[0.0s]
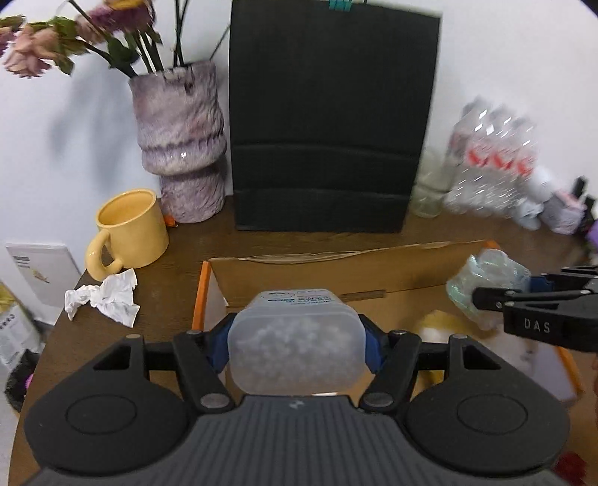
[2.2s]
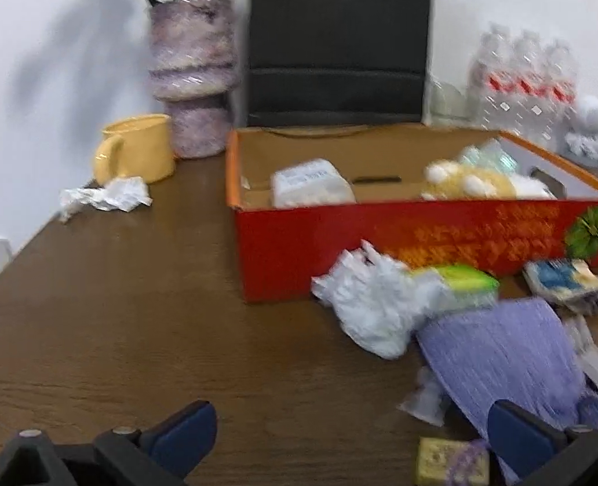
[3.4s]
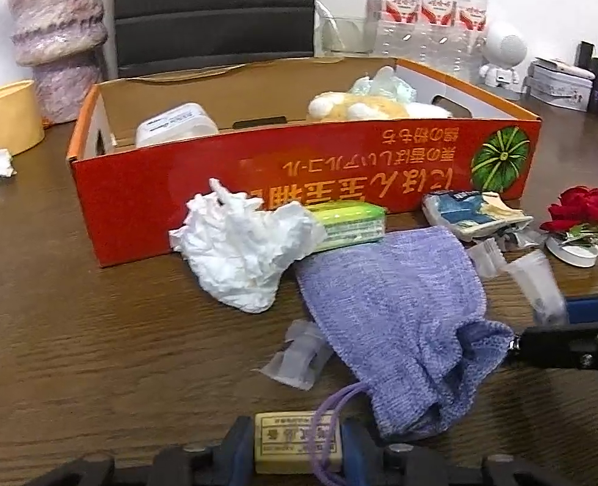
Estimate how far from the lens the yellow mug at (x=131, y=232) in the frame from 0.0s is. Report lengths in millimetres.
311
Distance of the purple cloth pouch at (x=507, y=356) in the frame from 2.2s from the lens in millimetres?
202
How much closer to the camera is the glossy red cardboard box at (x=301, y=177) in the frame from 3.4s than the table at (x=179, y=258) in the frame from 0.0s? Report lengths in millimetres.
91
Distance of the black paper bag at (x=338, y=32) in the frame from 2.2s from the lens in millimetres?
555
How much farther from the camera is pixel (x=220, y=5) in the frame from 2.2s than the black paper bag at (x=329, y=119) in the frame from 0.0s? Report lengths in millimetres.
224
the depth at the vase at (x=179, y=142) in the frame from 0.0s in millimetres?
325
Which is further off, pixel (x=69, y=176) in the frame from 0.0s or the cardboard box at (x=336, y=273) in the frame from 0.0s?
pixel (x=69, y=176) in the frame from 0.0s
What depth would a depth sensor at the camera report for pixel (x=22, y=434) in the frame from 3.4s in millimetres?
160
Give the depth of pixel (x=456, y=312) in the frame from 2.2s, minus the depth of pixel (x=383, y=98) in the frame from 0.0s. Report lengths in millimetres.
-40
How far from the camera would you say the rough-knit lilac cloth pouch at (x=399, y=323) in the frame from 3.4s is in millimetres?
184
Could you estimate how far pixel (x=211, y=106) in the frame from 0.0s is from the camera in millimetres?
332
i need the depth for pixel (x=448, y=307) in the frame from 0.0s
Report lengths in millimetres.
302
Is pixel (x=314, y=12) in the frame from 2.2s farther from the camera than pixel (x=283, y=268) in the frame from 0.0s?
yes
